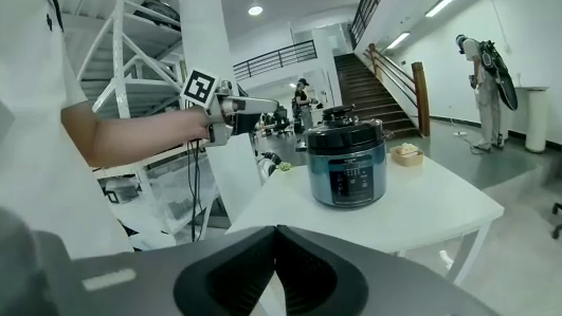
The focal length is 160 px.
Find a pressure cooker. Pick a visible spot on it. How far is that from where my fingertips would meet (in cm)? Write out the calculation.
Where the fingertips would meet: at (269, 225), depth ≈ 10.7 cm
Pressure cooker: at (345, 148), depth ≈ 37.9 cm
Ahead = object depth − fingertip depth = 37.9 − 10.7 = 27.2 cm
Right of the fingertips ≈ 17.0 cm
Down from the fingertips ≈ -5.8 cm
Straight-line distance = √(ahead² + right² + down²) = √(27.2² + 17.0² + (-5.8)²) = 32.6 cm
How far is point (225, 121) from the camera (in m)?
0.314
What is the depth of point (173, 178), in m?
0.843
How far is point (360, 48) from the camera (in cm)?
466.6
